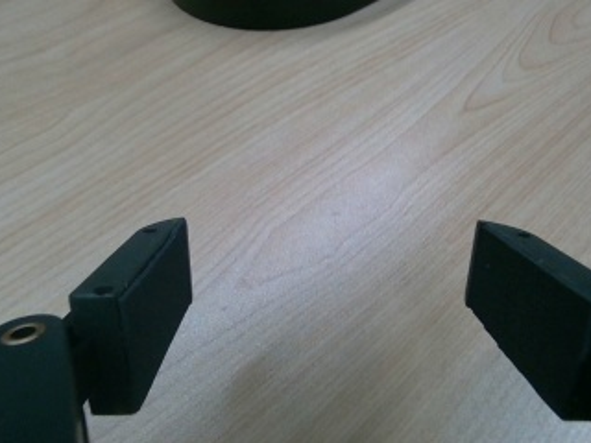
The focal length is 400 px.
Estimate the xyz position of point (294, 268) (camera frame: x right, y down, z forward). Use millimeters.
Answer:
(0, 17, 141)

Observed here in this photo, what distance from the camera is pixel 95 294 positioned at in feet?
0.216

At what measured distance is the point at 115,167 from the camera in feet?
0.561

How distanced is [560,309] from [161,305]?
2.93 inches

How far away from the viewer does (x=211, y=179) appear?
16.5 cm

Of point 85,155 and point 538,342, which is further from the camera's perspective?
point 85,155

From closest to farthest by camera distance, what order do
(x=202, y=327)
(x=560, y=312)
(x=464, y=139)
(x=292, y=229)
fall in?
(x=560, y=312) < (x=202, y=327) < (x=292, y=229) < (x=464, y=139)

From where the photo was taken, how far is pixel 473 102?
0.186 metres

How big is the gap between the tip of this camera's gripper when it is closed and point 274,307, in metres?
0.032

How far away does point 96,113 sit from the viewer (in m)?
0.191

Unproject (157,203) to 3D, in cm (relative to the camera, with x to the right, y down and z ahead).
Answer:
(-5.5, -0.7, 15.9)

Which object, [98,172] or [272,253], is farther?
[98,172]

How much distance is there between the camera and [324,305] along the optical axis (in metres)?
0.133

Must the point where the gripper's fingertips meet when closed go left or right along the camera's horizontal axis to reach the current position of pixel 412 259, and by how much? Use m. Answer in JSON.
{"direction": "right", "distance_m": 0.033}

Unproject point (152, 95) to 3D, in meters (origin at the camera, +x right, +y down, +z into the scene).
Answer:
(-0.071, -0.063, 0.197)

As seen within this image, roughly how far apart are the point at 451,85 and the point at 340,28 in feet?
0.238

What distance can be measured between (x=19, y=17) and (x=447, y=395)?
1.003 feet

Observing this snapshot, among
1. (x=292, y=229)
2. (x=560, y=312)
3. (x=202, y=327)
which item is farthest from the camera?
(x=292, y=229)

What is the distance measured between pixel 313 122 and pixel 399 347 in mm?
105

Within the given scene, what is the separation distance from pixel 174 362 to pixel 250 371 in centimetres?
2.4

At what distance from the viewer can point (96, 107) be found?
193 millimetres

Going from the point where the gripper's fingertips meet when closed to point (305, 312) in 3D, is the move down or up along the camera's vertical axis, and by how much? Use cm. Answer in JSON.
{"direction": "down", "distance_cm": 2.2}

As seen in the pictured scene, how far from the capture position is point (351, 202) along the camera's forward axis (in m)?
0.157

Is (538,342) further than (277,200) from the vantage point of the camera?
No

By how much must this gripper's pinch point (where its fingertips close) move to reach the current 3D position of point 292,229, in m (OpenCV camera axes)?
(-0.009, -0.004, 0.037)

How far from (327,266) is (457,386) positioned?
0.054 meters

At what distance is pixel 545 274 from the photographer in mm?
73
